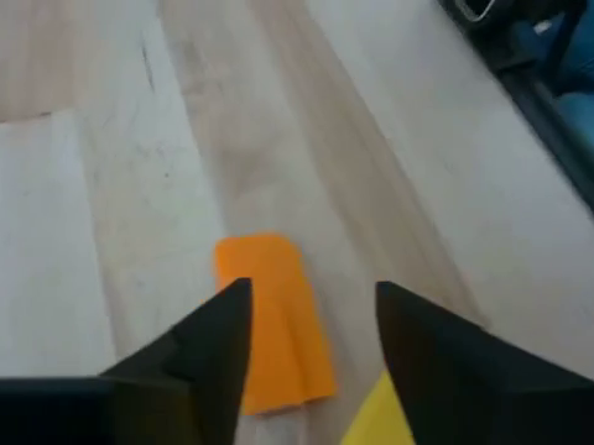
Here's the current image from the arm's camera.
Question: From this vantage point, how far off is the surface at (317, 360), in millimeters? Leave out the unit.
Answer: 149

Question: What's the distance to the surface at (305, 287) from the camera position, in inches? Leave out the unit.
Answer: 6.3

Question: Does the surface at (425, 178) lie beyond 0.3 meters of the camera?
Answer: No

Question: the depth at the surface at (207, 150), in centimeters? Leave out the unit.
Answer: 18.6

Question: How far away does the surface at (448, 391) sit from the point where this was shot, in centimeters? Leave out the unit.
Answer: 7.1

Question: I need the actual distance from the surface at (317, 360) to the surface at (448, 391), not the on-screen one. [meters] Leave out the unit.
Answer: 0.083

